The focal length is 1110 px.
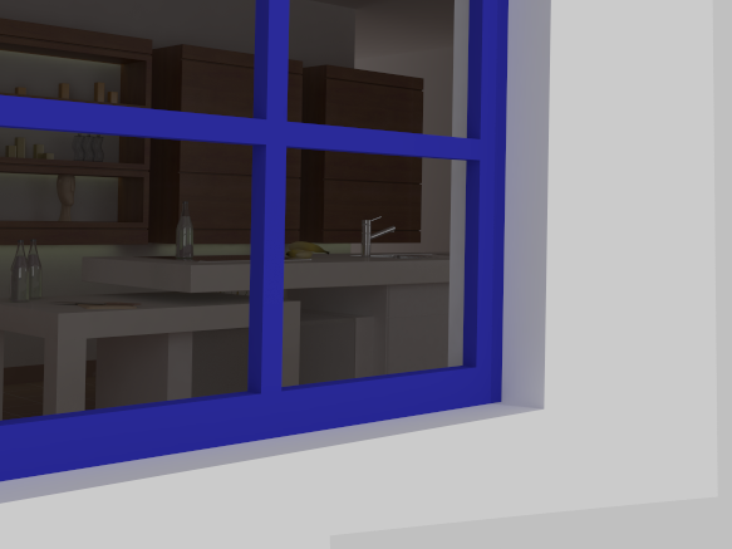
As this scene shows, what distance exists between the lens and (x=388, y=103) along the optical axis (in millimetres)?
7832

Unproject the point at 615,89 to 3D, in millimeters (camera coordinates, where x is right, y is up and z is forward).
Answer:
(391, 289, 1705)

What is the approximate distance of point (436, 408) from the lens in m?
1.60

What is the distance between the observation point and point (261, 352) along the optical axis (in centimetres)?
140

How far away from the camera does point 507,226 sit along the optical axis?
5.48ft

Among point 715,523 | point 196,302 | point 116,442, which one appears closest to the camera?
point 116,442

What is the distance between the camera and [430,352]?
4980mm

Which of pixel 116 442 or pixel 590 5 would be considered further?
pixel 590 5

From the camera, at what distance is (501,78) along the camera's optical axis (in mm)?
1655

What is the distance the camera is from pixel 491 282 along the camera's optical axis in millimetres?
1661

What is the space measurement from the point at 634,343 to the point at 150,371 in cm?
286

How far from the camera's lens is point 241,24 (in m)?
7.44

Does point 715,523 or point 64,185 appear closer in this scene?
point 715,523

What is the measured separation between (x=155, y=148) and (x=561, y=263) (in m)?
5.64

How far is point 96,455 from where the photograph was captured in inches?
49.6

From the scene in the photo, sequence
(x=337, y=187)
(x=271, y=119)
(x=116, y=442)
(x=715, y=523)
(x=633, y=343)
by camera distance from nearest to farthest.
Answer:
1. (x=116, y=442)
2. (x=271, y=119)
3. (x=633, y=343)
4. (x=715, y=523)
5. (x=337, y=187)

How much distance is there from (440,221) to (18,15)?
14.5ft

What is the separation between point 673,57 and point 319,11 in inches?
248

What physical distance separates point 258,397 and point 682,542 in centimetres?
88

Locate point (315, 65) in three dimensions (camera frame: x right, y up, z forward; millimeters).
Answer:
(-355, 1473, 7863)

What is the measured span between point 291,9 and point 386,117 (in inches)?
38.9

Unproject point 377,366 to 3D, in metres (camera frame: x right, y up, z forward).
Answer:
(0.05, -0.40, 4.87)

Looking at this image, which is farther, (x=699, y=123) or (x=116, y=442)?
(x=699, y=123)
